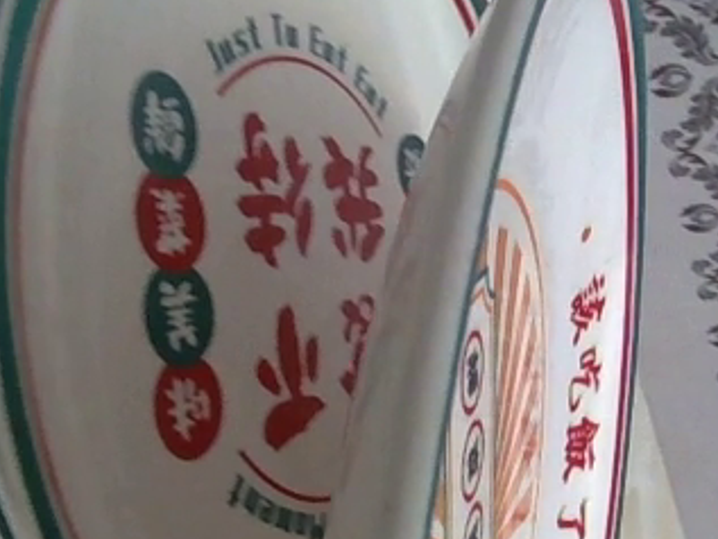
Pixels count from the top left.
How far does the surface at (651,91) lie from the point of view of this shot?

13.7 in.

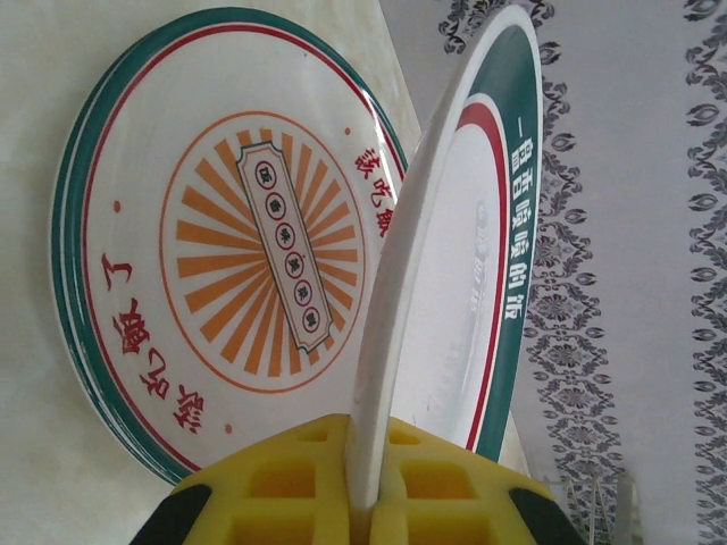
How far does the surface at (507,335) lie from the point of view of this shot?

8.2 in.

